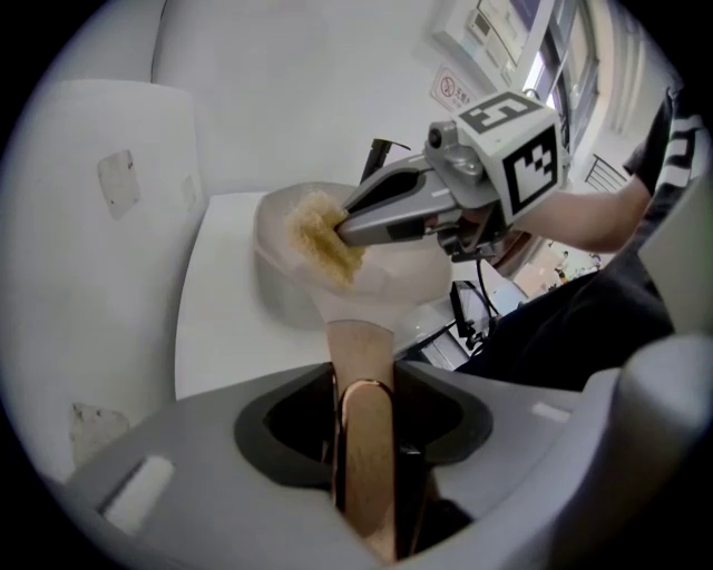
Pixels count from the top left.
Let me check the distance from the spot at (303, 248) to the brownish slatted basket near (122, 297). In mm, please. The camera can't see the brownish slatted basket from here.
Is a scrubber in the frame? yes
